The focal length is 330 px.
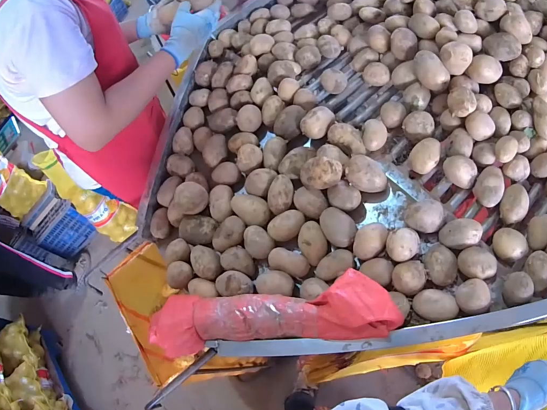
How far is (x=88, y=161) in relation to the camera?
2.048 ft

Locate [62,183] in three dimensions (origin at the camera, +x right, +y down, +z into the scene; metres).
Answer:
(-0.944, -0.102, 1.238)

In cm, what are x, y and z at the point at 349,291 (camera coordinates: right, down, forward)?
(9.6, 11.0, 40.1)

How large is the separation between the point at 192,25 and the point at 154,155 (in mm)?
284

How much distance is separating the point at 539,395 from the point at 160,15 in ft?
3.251

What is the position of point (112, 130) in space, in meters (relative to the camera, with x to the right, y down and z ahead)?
(-0.280, -0.127, 0.507)

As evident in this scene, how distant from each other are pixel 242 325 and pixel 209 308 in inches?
2.36

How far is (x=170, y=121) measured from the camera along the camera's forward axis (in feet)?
2.280

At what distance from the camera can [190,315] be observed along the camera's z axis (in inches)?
18.72

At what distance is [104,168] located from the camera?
0.651 m

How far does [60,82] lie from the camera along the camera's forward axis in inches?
15.82

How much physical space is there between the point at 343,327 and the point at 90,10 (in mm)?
670

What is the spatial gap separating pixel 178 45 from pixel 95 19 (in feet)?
0.582

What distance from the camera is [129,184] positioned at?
0.702 m

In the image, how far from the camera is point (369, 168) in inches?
19.77

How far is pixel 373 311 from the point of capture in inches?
15.17

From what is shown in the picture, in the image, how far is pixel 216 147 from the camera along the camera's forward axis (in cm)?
63.3

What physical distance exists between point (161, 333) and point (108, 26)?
1.842ft
